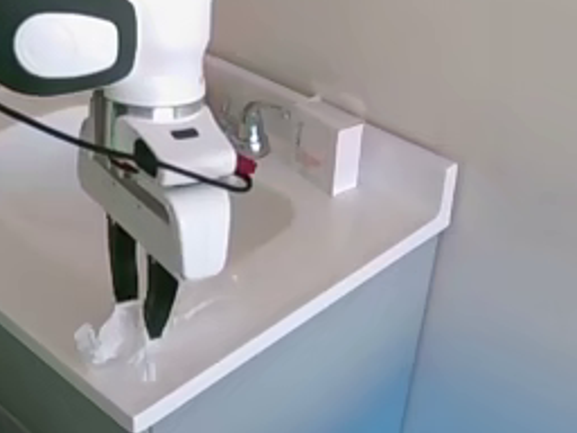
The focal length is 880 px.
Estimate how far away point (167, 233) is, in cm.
67.5
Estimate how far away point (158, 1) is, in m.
0.61
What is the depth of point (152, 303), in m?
0.74
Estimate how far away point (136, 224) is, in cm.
71.8
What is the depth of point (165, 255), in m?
0.69
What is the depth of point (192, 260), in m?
0.66
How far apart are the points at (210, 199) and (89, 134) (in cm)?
16.8
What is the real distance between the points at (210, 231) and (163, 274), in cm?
8.3
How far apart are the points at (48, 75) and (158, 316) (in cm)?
24.2
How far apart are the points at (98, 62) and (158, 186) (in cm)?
10.2
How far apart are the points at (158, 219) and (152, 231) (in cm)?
1.7
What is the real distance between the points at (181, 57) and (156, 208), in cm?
11.9
